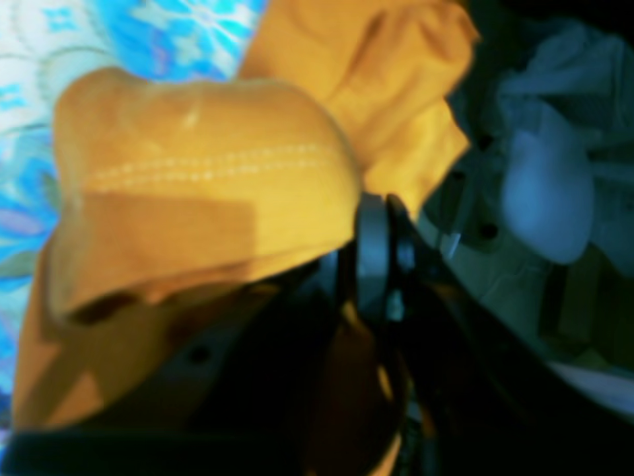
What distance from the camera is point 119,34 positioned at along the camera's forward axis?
16.9 cm

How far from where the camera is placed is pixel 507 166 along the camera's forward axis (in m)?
0.863

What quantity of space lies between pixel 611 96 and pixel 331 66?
0.867 metres

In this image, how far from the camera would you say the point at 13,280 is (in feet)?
0.475

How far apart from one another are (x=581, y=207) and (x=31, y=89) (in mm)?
1090

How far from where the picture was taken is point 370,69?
0.202 meters

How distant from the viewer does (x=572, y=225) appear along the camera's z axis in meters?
0.872

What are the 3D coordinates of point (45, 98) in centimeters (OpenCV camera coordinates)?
(-10.4, -5.4, 15.3)

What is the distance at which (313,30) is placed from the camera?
0.631 ft

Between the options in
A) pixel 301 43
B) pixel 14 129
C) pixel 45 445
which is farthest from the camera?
pixel 301 43

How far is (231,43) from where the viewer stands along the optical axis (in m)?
0.194

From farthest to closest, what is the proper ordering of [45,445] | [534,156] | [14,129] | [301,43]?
1. [534,156]
2. [301,43]
3. [14,129]
4. [45,445]

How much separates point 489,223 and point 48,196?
1.417 metres

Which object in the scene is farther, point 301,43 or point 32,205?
point 301,43

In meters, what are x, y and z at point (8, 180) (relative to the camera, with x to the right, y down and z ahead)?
(-0.112, -0.021, 0.146)

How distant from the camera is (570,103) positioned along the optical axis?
827 millimetres

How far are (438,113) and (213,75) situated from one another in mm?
146

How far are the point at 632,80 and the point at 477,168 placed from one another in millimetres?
575

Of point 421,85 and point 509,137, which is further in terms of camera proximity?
point 509,137

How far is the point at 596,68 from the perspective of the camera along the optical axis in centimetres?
73.5

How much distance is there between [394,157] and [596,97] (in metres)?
0.860

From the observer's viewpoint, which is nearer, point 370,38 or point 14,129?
point 14,129

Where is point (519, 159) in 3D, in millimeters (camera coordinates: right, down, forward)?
(506, -196, 841)
